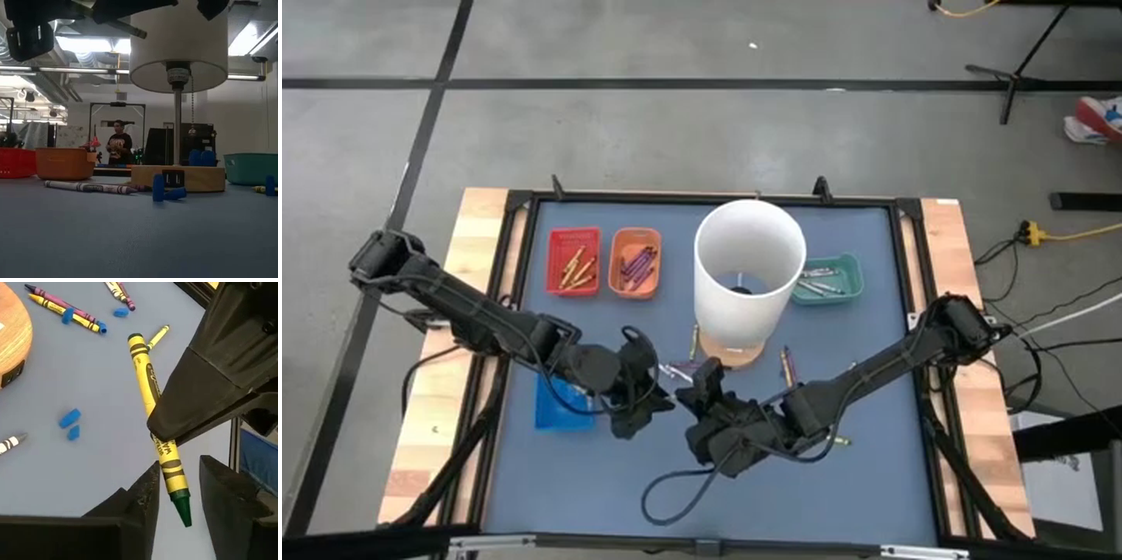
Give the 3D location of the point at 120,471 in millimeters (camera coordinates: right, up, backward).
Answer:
(-21, -58, -289)

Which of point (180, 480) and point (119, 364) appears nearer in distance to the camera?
point (180, 480)

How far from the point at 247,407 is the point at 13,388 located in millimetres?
233

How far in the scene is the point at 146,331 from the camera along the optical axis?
1.346 ft

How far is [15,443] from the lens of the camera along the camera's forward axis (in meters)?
0.24

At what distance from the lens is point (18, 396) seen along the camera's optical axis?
10.28 inches

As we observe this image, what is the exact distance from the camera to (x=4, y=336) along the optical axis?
0.24 meters

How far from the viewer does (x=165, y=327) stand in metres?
0.43

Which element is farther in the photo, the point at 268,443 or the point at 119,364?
the point at 268,443

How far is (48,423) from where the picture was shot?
0.875ft

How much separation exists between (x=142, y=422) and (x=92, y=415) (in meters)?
0.07

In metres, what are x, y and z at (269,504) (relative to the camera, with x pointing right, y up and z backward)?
(0.033, -0.021, -0.062)

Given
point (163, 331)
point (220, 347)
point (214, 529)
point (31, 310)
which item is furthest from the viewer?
point (163, 331)

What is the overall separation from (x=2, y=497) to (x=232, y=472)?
0.21 m

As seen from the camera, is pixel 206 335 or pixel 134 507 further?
pixel 206 335

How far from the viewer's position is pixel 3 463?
23.1cm

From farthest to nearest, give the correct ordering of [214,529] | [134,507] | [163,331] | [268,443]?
1. [268,443]
2. [163,331]
3. [214,529]
4. [134,507]

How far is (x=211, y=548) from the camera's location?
1.027 feet

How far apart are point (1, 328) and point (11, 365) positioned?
0.04 m

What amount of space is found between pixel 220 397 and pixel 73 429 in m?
0.20

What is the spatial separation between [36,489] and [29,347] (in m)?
0.14

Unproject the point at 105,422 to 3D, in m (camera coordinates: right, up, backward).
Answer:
(-0.040, -0.001, -0.304)

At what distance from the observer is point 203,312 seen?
538 mm
